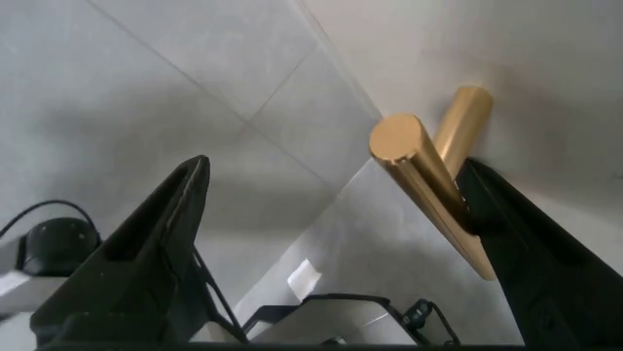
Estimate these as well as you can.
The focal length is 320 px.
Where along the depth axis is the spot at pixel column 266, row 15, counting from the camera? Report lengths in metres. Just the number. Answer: 0.557
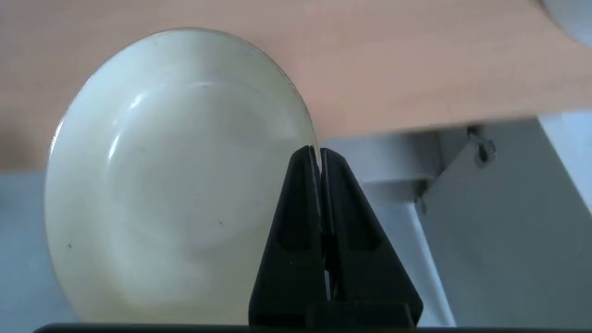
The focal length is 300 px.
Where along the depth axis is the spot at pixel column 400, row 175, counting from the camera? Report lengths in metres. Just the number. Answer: 0.617
